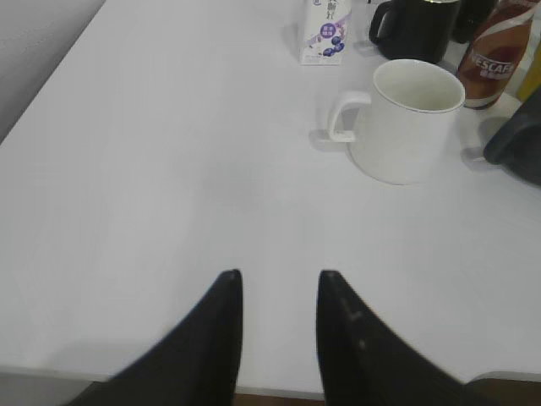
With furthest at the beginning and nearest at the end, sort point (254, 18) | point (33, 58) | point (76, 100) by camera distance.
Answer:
point (254, 18) > point (33, 58) > point (76, 100)

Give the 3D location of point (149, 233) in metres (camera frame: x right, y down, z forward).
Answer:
(-0.100, 0.037, 0.342)

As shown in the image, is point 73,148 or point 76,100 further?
point 76,100

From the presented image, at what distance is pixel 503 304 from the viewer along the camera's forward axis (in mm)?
321

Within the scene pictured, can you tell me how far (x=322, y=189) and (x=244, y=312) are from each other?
142mm

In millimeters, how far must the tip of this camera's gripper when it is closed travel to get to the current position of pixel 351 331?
39

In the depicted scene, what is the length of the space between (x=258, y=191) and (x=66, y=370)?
0.200 meters

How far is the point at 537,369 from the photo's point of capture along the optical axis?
0.289 metres

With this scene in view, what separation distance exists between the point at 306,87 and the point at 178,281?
289 millimetres

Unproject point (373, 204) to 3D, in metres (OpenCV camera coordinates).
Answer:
(0.094, 0.014, 0.381)

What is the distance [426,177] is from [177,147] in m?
0.247

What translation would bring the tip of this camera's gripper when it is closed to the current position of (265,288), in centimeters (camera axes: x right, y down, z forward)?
(-0.7, 4.1, 19.6)

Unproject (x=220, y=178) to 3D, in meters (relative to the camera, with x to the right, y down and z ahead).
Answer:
(-0.048, -0.010, 0.390)

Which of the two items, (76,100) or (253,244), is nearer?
(253,244)

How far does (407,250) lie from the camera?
34.9cm

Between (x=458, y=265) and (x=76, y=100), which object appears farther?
(x=76, y=100)

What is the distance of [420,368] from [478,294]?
29.2cm

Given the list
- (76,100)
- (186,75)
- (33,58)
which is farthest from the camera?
(33,58)

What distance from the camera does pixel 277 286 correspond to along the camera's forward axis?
0.318 metres

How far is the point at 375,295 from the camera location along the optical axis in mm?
319

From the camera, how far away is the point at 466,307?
31.7 cm

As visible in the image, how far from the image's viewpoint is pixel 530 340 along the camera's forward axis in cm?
30.3

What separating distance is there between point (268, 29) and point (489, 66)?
290 mm

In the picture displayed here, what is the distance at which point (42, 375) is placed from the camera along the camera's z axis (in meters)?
0.265

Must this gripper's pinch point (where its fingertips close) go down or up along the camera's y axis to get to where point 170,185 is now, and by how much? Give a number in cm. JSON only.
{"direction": "up", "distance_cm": 3.8}

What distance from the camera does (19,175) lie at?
14.76 inches

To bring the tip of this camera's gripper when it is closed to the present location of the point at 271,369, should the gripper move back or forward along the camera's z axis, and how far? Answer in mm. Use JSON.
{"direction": "forward", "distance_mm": 157}
